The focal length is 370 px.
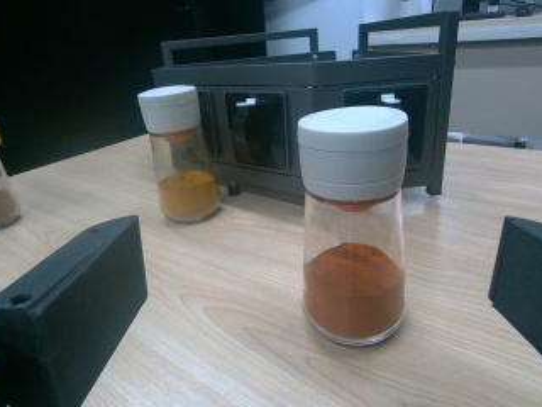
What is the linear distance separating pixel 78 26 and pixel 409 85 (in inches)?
58.11

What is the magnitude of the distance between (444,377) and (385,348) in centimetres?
3.9

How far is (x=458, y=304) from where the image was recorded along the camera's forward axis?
0.273 metres

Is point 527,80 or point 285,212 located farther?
point 527,80

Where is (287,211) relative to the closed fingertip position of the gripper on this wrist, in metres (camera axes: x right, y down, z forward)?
(0.007, 0.003, 0.337)

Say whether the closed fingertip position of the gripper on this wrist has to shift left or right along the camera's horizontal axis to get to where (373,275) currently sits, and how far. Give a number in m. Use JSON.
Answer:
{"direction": "right", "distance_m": 0.050}

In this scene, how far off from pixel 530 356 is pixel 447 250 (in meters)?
0.125

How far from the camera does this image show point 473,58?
4.768 feet

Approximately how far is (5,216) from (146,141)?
416mm

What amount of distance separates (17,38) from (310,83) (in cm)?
135.3

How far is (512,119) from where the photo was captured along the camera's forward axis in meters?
1.471

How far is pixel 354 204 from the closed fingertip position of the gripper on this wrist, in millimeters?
99

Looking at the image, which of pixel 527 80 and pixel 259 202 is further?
pixel 527 80

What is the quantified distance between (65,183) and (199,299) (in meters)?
0.440

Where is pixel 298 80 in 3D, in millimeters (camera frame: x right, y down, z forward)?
(29, -125, 373)

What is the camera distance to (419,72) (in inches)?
14.48

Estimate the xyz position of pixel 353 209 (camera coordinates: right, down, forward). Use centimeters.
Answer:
(4.6, 0.3, 20.7)

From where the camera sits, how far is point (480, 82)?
4.847 ft

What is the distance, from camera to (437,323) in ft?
0.849

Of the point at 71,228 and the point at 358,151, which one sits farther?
the point at 71,228

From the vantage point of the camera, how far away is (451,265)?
0.317 meters

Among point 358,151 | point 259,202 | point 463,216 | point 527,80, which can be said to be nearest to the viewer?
point 358,151

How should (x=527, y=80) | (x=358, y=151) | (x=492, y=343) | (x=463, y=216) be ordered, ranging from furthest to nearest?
(x=527, y=80) → (x=463, y=216) → (x=492, y=343) → (x=358, y=151)

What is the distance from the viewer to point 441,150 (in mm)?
405

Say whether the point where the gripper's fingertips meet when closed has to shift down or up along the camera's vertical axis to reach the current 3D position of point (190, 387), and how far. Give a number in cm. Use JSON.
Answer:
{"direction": "down", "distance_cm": 10.9}

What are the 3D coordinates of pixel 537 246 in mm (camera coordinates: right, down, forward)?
(60, 10, 80)

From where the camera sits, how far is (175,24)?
175.7 cm
